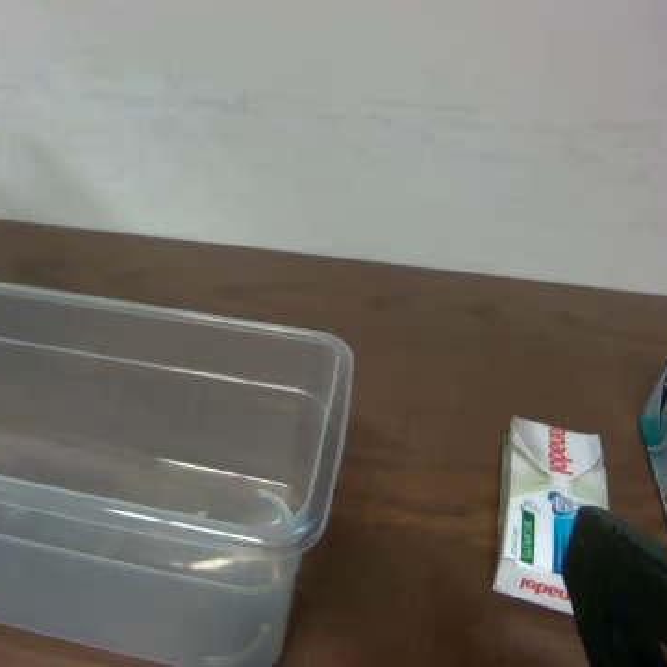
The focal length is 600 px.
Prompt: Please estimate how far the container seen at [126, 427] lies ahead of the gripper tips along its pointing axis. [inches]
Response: about 8.7 inches

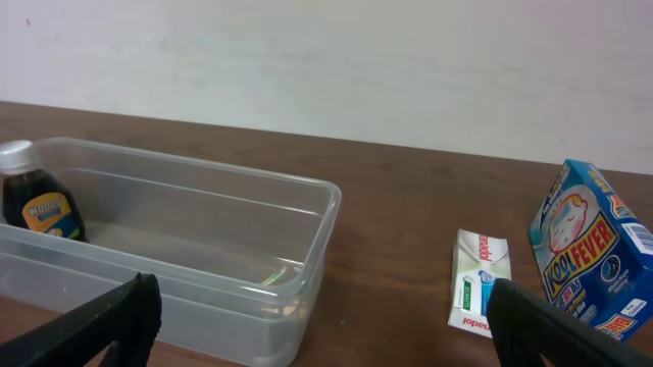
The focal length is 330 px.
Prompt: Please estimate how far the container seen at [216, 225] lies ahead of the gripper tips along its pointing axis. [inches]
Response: about 8.9 inches

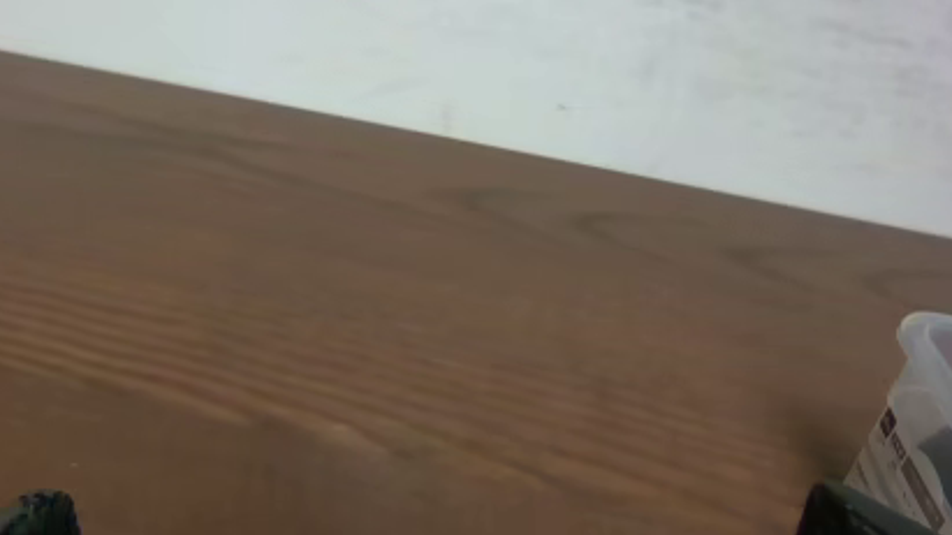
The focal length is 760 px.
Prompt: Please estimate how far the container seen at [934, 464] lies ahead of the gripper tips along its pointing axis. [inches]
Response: about 5.3 inches

